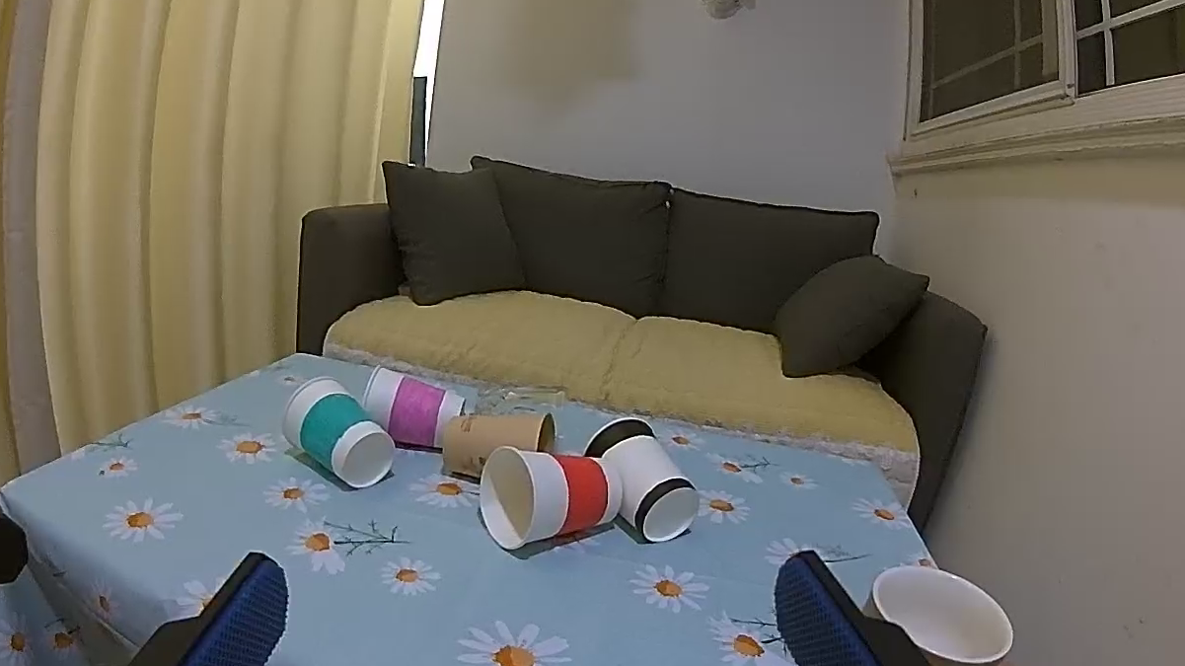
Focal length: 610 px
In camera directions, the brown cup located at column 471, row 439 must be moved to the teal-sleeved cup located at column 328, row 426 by 12 centimetres left, 1 centimetre up and 3 centimetres back.
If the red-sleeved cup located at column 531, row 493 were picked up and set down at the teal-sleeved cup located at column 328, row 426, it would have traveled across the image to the left.
